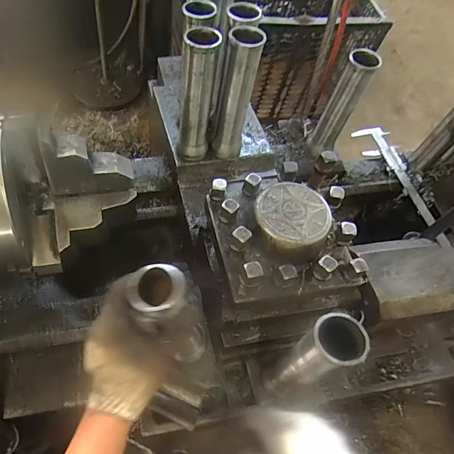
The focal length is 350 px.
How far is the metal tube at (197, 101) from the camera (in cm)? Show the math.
Endpoints: (203, 26), (194, 161)
True span ≈ 21.3 cm
Span in pixels = sqrt((203 - 194)^2 + (161 - 26)^2) = 135 px
Depth = focal length * true span / span in pixels = 350 * 21.3 / 135 = 55.2 cm
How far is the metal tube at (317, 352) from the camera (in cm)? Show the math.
Endpoints: (263, 383), (370, 342)
True span ≈ 13.3 cm
Span in pixels = sqrt((370 - 263)^2 + (383 - 342)^2) = 115 px
Depth = focal length * true span / span in pixels = 350 * 13.3 / 115 = 40.5 cm
